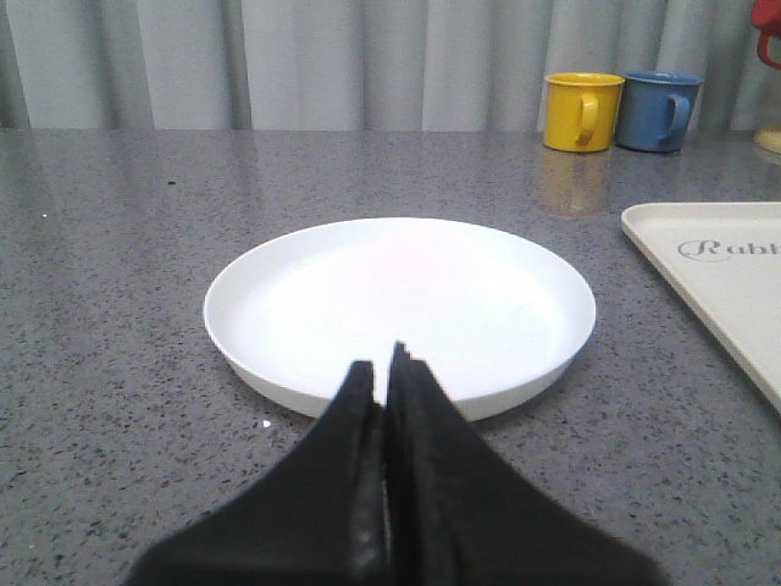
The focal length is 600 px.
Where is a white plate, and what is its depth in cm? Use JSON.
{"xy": [403, 299], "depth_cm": 32.0}
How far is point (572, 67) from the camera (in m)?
0.673
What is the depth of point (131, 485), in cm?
20.3
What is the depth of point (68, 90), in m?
0.689
